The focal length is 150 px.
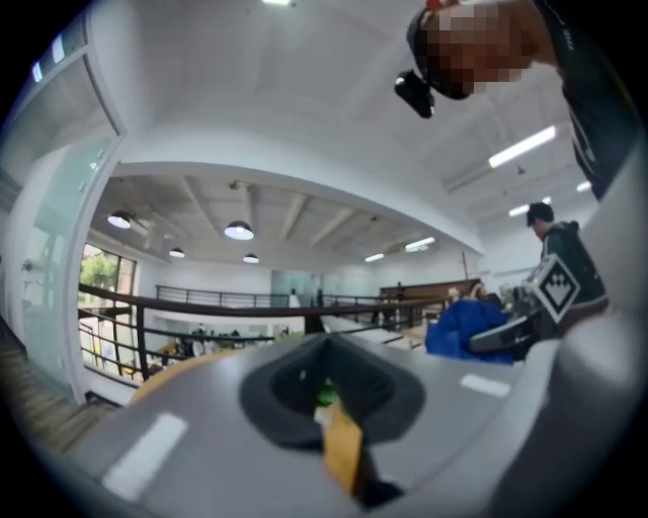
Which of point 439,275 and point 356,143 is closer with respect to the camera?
point 356,143

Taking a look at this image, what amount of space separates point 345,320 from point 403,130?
4.997 m

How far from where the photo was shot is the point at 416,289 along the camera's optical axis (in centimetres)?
509.3

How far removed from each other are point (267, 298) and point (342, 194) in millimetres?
5495

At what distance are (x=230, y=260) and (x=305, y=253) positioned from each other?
3160 mm

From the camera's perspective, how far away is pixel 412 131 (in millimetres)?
1845

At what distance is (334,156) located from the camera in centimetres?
156.8

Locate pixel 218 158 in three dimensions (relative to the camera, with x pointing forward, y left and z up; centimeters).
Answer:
(103.0, 94.4, 89.0)

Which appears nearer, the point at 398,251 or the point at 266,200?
the point at 266,200

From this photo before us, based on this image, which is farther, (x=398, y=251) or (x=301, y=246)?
(x=301, y=246)

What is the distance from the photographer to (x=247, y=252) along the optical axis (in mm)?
5518

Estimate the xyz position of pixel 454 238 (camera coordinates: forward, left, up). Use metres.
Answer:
(2.495, -2.548, 0.420)

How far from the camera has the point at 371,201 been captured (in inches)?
64.72

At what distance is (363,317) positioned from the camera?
466.0cm

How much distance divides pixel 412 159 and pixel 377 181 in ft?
4.887

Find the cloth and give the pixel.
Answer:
(465, 328)

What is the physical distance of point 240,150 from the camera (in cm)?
113.1

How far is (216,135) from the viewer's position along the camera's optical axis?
1.055m
